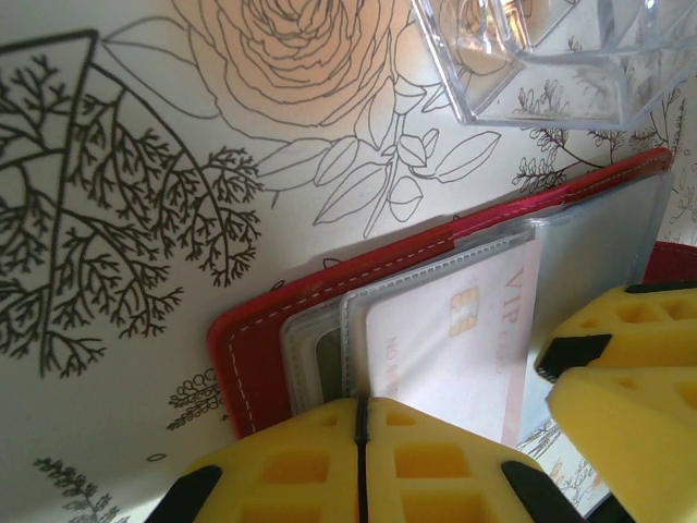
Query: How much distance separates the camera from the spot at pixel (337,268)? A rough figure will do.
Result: 8 centimetres from the camera.
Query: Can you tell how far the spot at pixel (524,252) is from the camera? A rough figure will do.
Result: Close to 11 centimetres.
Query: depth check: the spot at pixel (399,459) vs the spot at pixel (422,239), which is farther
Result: The spot at pixel (422,239) is further.
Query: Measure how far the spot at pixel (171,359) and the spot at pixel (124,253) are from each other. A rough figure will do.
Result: That's roughly 2 centimetres.
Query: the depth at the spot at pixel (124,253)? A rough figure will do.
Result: Roughly 6 centimetres from the viewpoint.
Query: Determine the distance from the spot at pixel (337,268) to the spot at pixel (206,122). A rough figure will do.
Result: Estimated: 4 centimetres.
